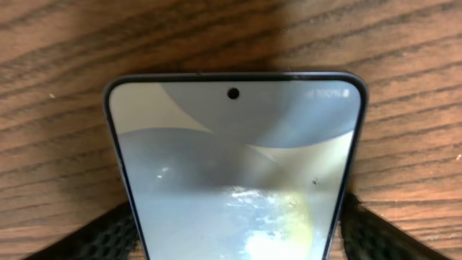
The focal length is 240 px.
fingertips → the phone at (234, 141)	0.04 m.
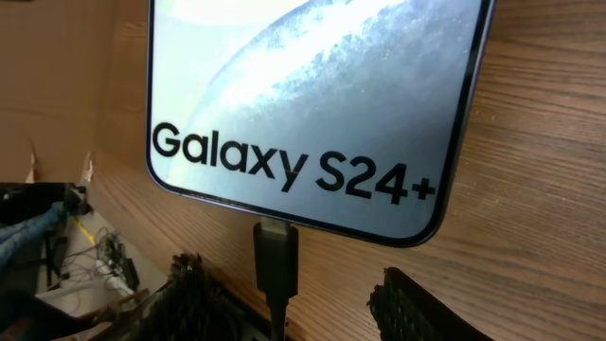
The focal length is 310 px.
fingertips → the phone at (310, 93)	0.06 m.
